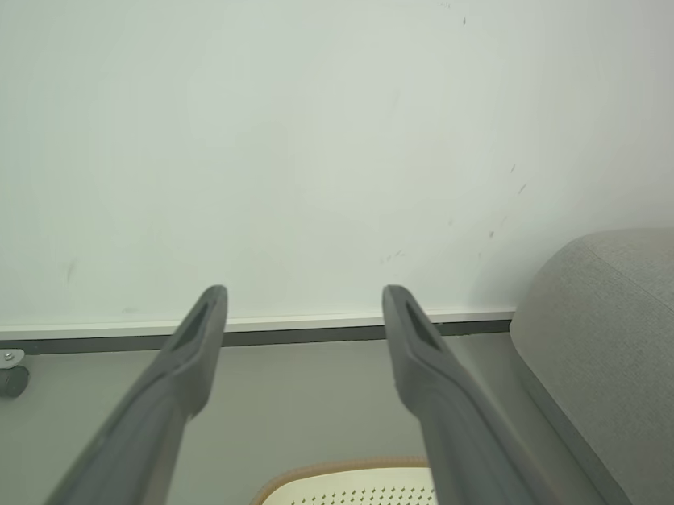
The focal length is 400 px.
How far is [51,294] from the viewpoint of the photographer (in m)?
0.639

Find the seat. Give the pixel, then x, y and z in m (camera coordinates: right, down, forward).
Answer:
[641, 355], at (0.382, 0.129, 0.495)

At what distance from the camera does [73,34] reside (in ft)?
1.578

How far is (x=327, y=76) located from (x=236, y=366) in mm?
530

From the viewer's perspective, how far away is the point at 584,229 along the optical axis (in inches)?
31.46

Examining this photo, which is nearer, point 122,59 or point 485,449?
point 485,449

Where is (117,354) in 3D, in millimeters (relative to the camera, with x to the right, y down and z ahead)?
(-430, 200, 713)

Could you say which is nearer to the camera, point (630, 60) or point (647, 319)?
point (647, 319)

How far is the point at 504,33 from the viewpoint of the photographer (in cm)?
59.4

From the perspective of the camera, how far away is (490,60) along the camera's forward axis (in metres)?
0.608

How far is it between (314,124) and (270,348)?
44.2cm

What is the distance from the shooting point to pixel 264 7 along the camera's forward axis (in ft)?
1.696

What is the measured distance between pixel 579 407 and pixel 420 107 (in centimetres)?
50.6

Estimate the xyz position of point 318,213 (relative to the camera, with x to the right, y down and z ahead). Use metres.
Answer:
(-0.032, -0.066, 0.672)

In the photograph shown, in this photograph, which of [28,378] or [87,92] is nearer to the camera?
[87,92]

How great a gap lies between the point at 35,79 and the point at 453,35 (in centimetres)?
58.0

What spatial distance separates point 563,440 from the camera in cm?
62.1

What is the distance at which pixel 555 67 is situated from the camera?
63.3cm
